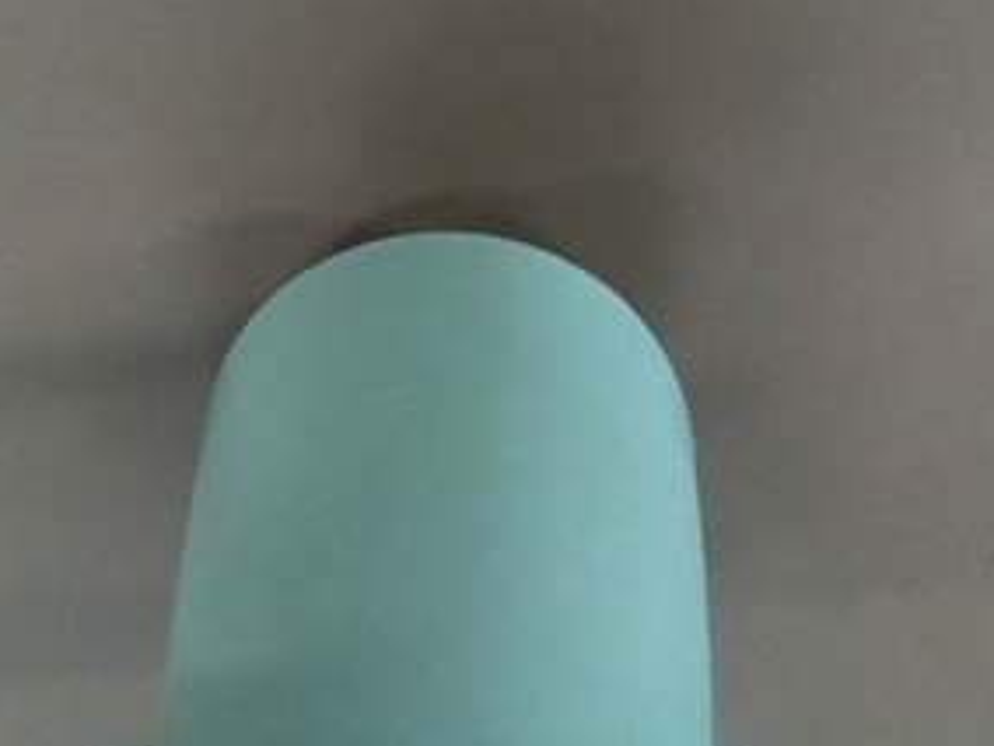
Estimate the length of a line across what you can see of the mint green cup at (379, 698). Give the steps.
Physical size ~ 5.6 cm
Opposite edges: (166, 698), (708, 698)
Size in the image = 708 - 166 = 542 px
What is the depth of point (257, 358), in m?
0.17
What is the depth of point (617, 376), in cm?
16.8
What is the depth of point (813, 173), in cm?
19.4
